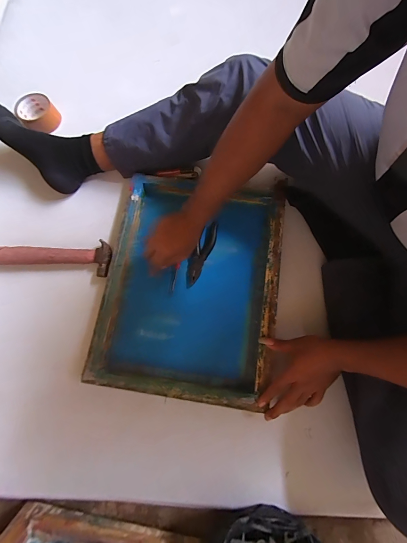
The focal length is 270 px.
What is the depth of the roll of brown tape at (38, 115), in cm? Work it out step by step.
Opposite edges: (22, 96), (53, 132)
Physical size ≈ 11.8 cm
Apparent size = √((53 - 22)² + (132 - 96)²) = 48 px
Distance from the camera = focal length × physical size / apparent size = 270 × 11.8 / 48 = 66.4 cm
